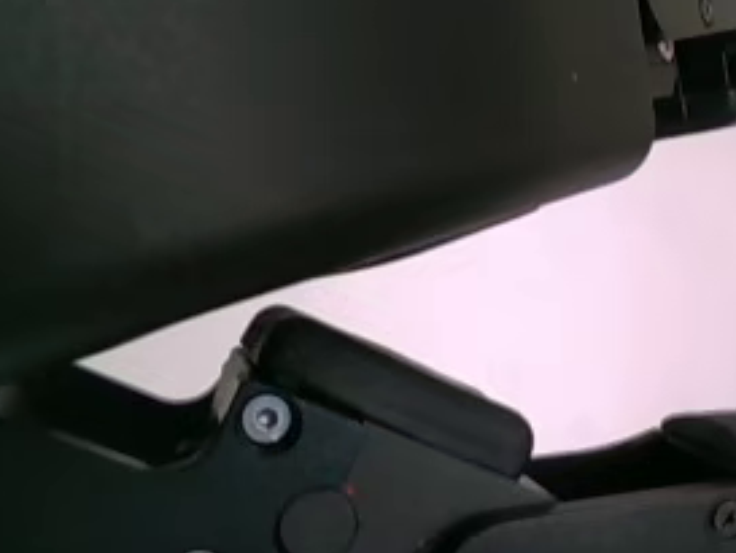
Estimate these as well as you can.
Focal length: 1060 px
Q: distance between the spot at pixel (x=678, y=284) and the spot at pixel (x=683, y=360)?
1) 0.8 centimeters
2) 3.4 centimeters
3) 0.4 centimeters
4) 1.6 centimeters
2) 3.4 centimeters
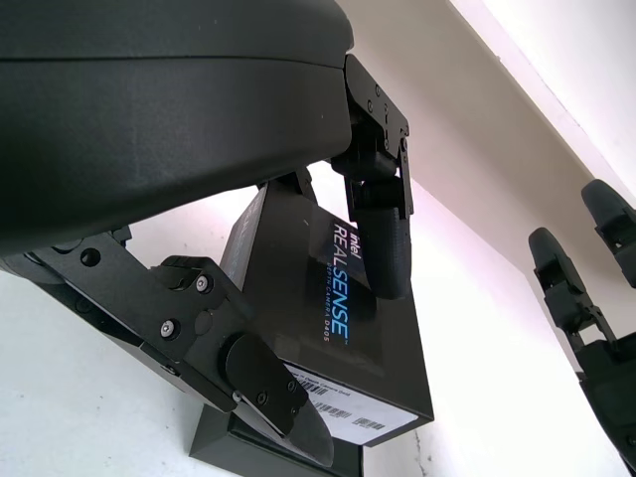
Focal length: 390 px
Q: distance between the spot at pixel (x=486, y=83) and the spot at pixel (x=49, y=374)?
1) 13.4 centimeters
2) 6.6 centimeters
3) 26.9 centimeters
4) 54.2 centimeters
4) 54.2 centimeters
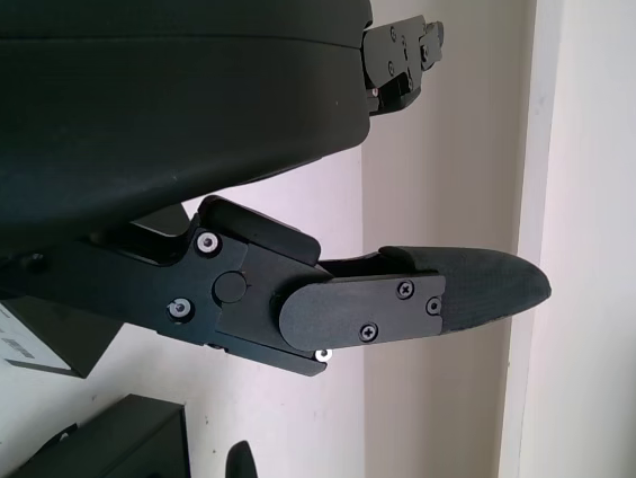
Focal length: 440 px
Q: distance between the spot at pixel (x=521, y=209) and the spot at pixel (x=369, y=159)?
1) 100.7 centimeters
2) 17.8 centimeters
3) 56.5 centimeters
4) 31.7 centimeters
2) 17.8 centimeters
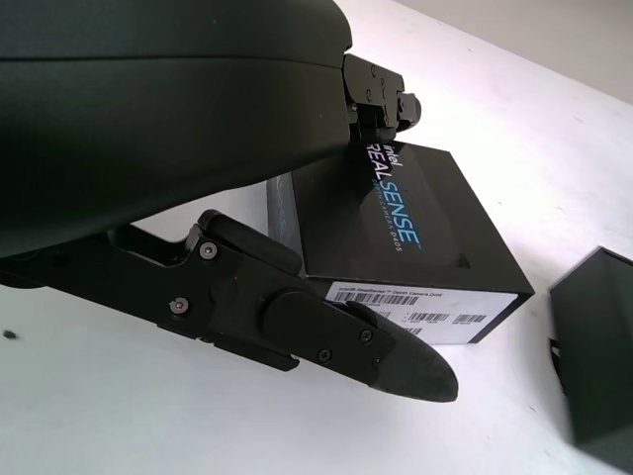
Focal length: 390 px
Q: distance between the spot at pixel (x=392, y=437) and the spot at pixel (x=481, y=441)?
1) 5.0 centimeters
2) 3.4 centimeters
2) 3.4 centimeters
